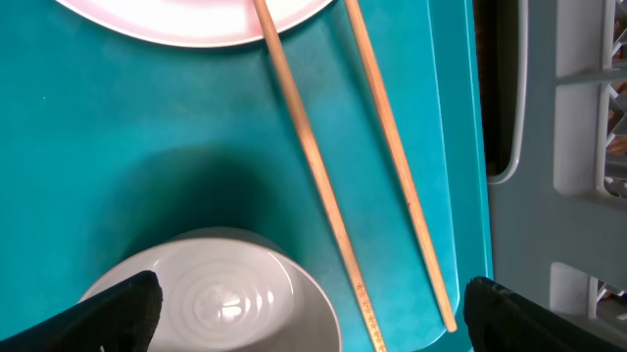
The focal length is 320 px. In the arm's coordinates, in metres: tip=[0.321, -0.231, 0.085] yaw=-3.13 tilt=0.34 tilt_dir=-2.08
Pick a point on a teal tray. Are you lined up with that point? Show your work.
Teal tray: pixel (118, 116)
Going straight down, the gripper lands at: (285, 210)
Error right in the picture ≈ -0.084 m
Error up in the picture ≈ 0.051 m
Picture right, in the arm's axes = (cos(yaw), sin(yaw)) = (cos(-3.13), sin(-3.13)) = (-1.000, -0.012)
Picture up, in the arm's axes = (-sin(yaw), cos(yaw)) = (0.012, -1.000)
Move = error right × picture right + error up × picture up = -0.084 × (-1.000, -0.012) + 0.051 × (0.012, -1.000) = (0.085, -0.050) m
Target = tip + move = (0.321, -0.231) + (0.085, -0.050) = (0.406, -0.281) m
Length of the move = √(0.085² + (-0.050)²) = 0.099 m
Lined up (within 0.02 m)? 0.099 ≥ 0.02, so no
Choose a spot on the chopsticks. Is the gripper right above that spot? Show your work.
Chopsticks: pixel (323, 186)
Going straight down, the gripper lands at: (285, 210)
Error right in the picture ≈ 0.017 m
Error up in the picture ≈ 0.018 m
Picture right, in the arm's axes = (cos(yaw), sin(yaw)) = (cos(-3.13), sin(-3.13)) = (-1.000, -0.012)
Picture up, in the arm's axes = (-sin(yaw), cos(yaw)) = (0.012, -1.000)
Move = error right × picture right + error up × picture up = 0.017 × (-1.000, -0.012) + 0.018 × (0.012, -1.000) = (-0.017, -0.018) m
Target = tip + move = (0.321, -0.231) + (-0.017, -0.018) = (0.304, -0.249) m
Length of the move = √((-0.017)² + (-0.018)²) = 0.025 m
Lined up (within 0.02 m)? 0.025 ≥ 0.02, so no
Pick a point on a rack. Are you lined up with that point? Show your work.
Rack: pixel (578, 116)
Going straight down, the gripper lands at: (285, 210)
Error right in the picture ≈ 0.122 m
Error up in the picture ≈ 0.054 m
Picture right, in the arm's axes = (cos(yaw), sin(yaw)) = (cos(-3.13), sin(-3.13)) = (-1.000, -0.012)
Picture up, in the arm's axes = (-sin(yaw), cos(yaw)) = (0.012, -1.000)
Move = error right × picture right + error up × picture up = 0.122 × (-1.000, -0.012) + 0.054 × (0.012, -1.000) = (-0.121, -0.055) m
Target = tip + move = (0.321, -0.231) + (-0.121, -0.055) = (0.200, -0.286) m
Length of the move = √((-0.121)² + (-0.055)²) = 0.133 m
Lined up (within 0.02 m)? 0.133 ≥ 0.02, so no
